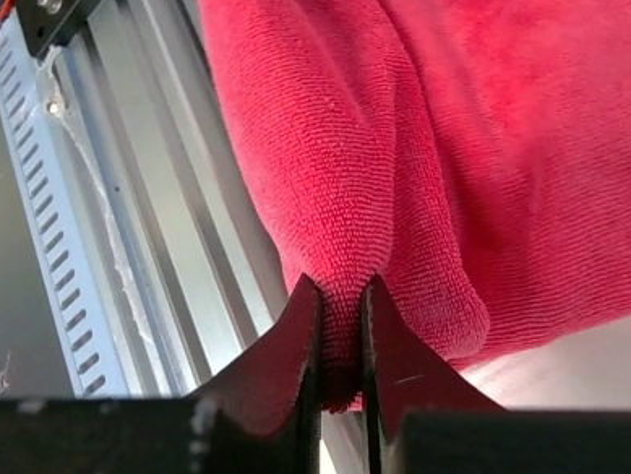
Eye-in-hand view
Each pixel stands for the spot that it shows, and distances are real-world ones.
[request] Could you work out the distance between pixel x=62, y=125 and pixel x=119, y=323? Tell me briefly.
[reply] Estimated: 10.9 centimeters.
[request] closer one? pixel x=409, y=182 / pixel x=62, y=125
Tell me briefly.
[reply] It looks like pixel x=409, y=182 is nearer.
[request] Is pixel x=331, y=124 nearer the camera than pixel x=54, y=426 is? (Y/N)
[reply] N
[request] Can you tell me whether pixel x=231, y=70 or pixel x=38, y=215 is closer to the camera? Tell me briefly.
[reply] I'd say pixel x=231, y=70.
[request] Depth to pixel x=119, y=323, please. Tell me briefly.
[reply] Roughly 28.6 centimeters.
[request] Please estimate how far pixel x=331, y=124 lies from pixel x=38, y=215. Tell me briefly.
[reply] Around 23.9 centimeters.
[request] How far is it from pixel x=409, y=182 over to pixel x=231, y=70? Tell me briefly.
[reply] About 5.3 centimeters.
